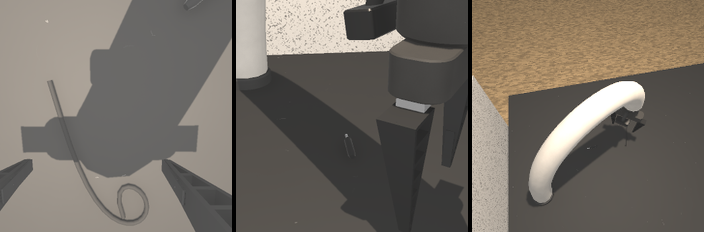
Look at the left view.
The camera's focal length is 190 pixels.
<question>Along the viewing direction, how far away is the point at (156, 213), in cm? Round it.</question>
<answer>21</answer>
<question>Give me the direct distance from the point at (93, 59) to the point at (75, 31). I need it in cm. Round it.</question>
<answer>3</answer>
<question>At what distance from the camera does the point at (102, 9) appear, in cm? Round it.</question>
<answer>17</answer>
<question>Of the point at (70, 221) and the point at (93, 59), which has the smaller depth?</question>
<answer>point at (93, 59)</answer>
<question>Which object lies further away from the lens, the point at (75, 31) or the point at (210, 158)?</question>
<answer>point at (210, 158)</answer>
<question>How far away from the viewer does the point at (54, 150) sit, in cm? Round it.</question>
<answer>19</answer>
